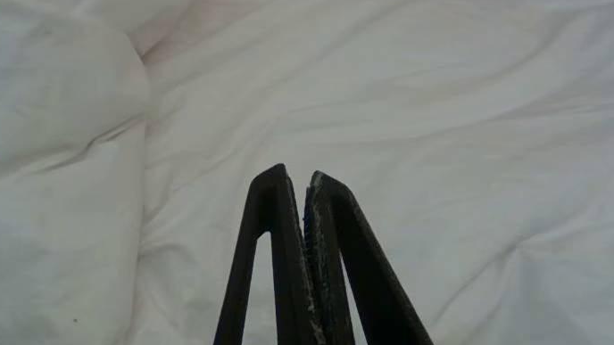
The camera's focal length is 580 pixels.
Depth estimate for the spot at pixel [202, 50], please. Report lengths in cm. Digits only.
52.0
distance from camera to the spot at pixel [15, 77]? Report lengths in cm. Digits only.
30.6
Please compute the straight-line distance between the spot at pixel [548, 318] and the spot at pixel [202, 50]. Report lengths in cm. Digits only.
35.5
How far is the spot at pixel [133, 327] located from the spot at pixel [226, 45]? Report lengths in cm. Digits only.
27.5
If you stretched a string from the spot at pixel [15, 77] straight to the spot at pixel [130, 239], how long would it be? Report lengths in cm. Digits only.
11.8
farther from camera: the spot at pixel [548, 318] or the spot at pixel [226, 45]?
spot at pixel [226, 45]
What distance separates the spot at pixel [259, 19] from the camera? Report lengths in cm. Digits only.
55.5
